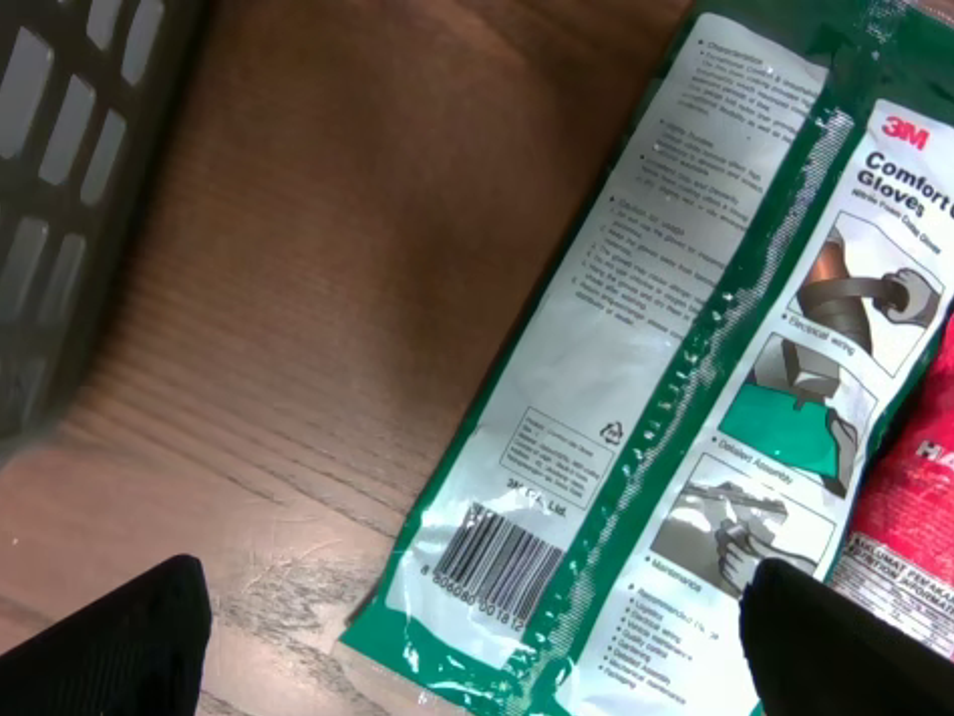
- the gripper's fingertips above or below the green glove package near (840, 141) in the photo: below
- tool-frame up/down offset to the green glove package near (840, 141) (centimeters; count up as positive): 4.2
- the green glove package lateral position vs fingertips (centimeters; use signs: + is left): -13.0
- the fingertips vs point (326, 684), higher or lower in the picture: higher
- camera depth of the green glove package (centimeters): 22.7
